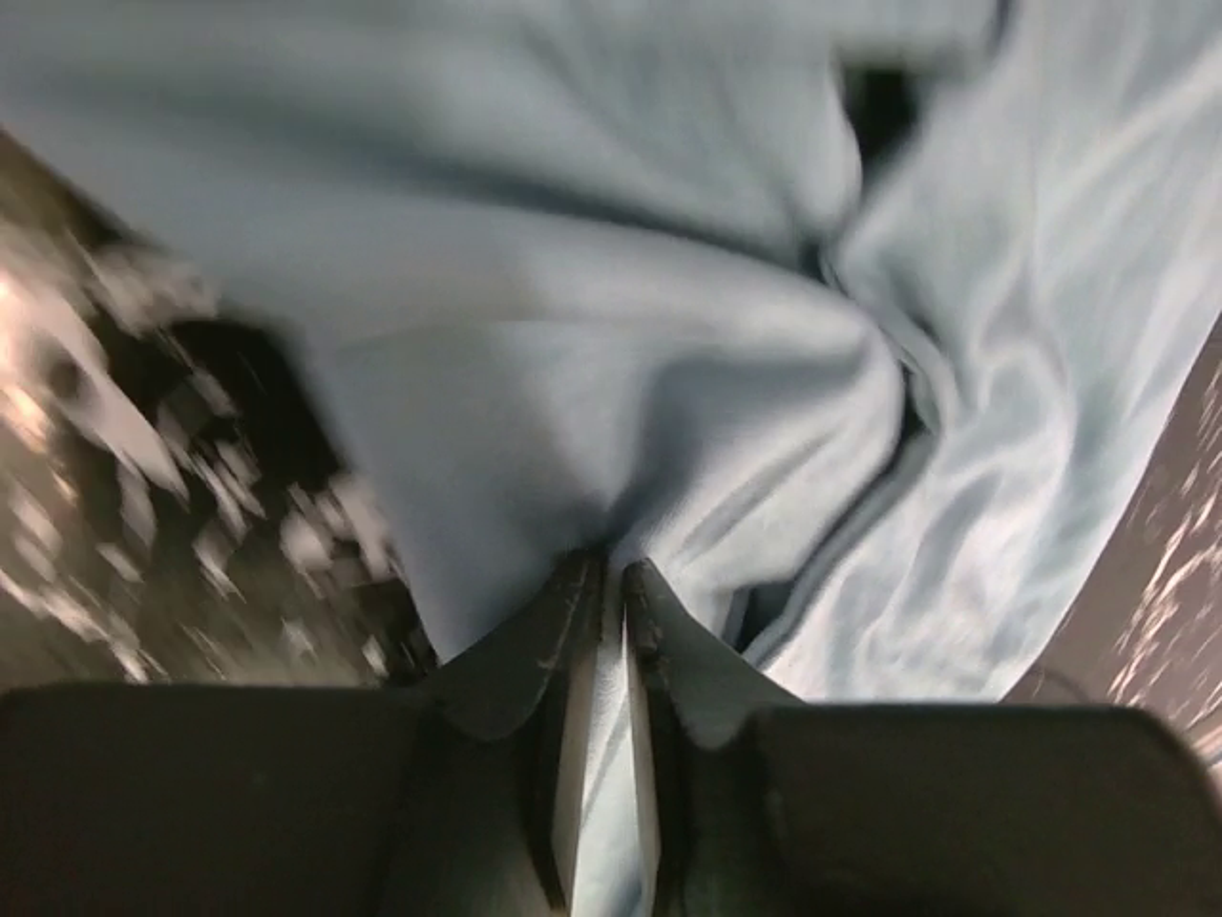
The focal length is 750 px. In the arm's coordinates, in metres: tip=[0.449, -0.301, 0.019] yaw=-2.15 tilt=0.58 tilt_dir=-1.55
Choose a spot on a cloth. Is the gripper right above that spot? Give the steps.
Cloth: at (520, 224)
Spot straight below the gripper: (604, 562)
Offset right in the image ≈ -0.015 m
Offset up in the image ≈ 0.069 m
Image right, in the arm's axes = (cos(yaw), sin(yaw)) = (cos(-2.15), sin(-2.15)) = (-0.547, -0.837)
Image up, in the arm's axes = (-sin(yaw), cos(yaw)) = (0.837, -0.547)
Move = offset right × image right + offset up × image up = -0.015 × (-0.547, -0.837) + 0.069 × (0.837, -0.547) = (0.066, -0.025) m
Target = tip + move = (0.449, -0.301) + (0.066, -0.025) = (0.515, -0.326) m
Distance to move = √(0.066² + (-0.025)²) = 0.071 m
Lined up (within 0.02 m)? 0.071 ≥ 0.02, so no
